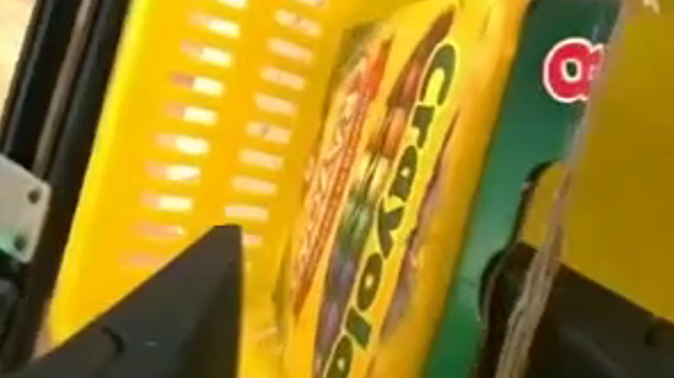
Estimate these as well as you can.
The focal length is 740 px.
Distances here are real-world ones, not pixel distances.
The segment joining point [117, 94] and point [586, 372] has a length of 4.6 inches.
From where the picture was taken, point [169, 46] is about 6.4 inches away.
Point [117, 94] lies at roughly 6.2 inches from the camera.
Along the camera's viewing axis, point [622, 331] is 3.0 inches out.
From the look of it, point [67, 58] is 17.7 inches from the camera.
The distance from the camera to point [235, 276] is 3.6 inches.
From the camera's viewpoint, the farther of point [256, 326] and point [586, 372] is point [256, 326].
